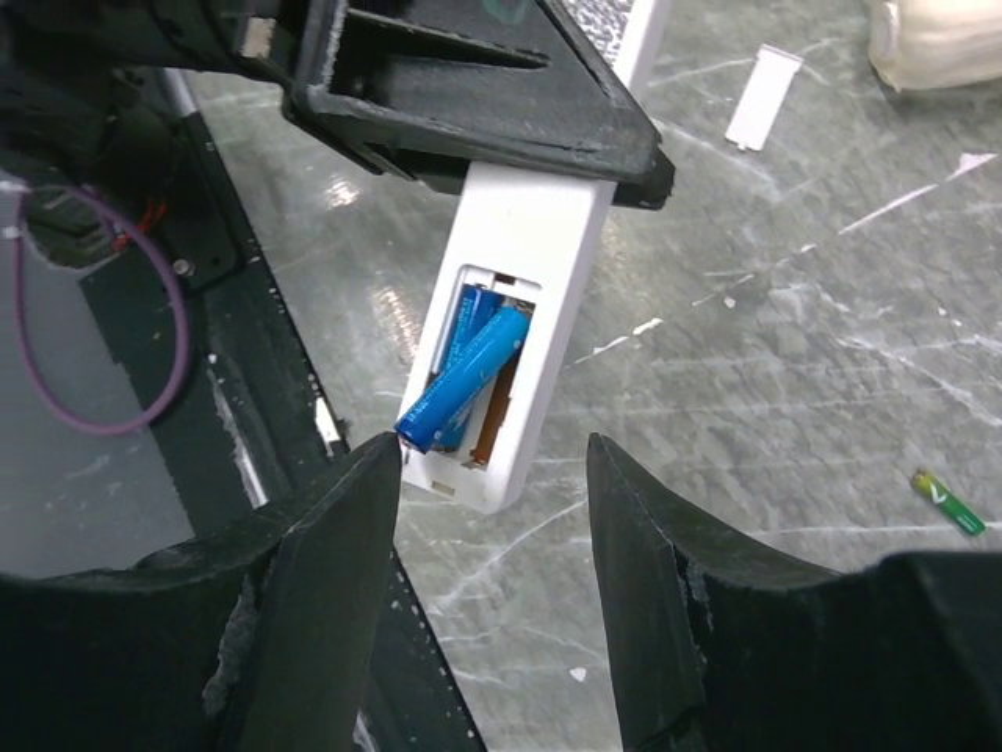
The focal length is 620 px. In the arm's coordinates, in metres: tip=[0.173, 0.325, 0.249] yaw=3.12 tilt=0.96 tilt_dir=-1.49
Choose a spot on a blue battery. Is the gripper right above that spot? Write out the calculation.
Blue battery: pixel (498, 340)
Where the gripper would land: (497, 447)
Gap right in the image ≈ 0.000 m
Gap up in the image ≈ 0.028 m
Image right, in the arm's axes = (cos(yaw), sin(yaw)) = (cos(3.12), sin(3.12)) = (-1.000, 0.022)
Image up, in the arm's axes = (-sin(yaw), cos(yaw)) = (-0.022, -1.000)
Move = gap right × image right + gap up × image up = 0.000 × (-1.000, 0.022) + 0.028 × (-0.022, -1.000) = (-0.001, -0.028) m
New position = tip + move = (0.173, 0.325) + (-0.001, -0.028) = (0.172, 0.297) m
Distance to move = √((-0.001)² + (-0.028)²) = 0.028 m
Lined up (within 0.02 m)? 0.028 ≥ 0.02, so no
